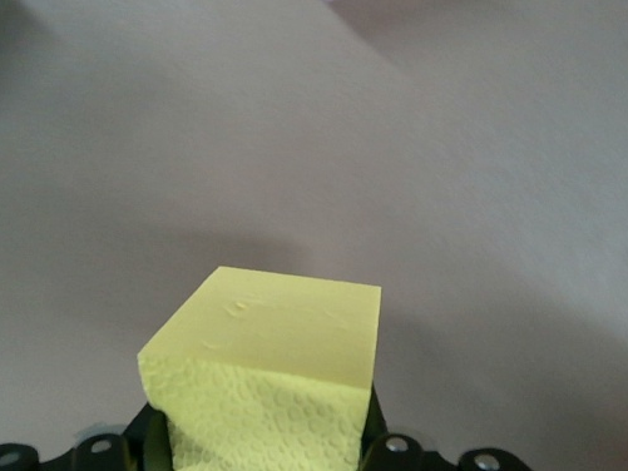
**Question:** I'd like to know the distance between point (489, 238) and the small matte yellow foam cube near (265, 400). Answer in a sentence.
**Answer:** The 3D distance between point (489, 238) and the small matte yellow foam cube near (265, 400) comes to 15.3 centimetres.

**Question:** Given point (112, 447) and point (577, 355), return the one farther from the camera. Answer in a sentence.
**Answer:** Seen from the camera, of point (112, 447) and point (577, 355) the further one is point (577, 355).

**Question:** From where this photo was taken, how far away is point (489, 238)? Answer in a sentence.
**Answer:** The depth at point (489, 238) is 23.2 centimetres.

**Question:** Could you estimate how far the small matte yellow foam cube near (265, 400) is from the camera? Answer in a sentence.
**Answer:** The depth at the small matte yellow foam cube near (265, 400) is 12.0 centimetres.

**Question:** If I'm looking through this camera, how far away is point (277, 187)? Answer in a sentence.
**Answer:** The camera sees point (277, 187) at a depth of 22.9 centimetres.

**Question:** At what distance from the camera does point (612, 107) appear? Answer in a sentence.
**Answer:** Point (612, 107) has a depth from the camera of 22.2 centimetres.

